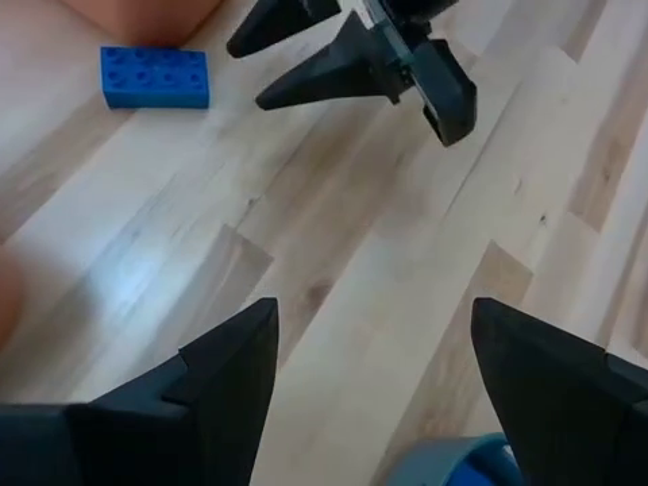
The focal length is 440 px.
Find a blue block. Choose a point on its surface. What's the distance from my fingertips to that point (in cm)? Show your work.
Where the fingertips would meet: pixel (373, 323), depth ≈ 11.0 cm
Blue block: pixel (154, 78), depth ≈ 27.7 cm
Forward = object depth − fingertip depth = 27.7 − 11.0 = 16.7 cm
Right of the fingertips ≈ -12.4 cm
Down from the fingertips ≈ -12.6 cm
Distance = √(forward² + right² + down²) = √(16.7² + (-12.4)² + (-12.6)²) = 24.3 cm
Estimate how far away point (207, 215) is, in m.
0.287
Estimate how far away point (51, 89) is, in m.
0.276
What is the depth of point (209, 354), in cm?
7.5
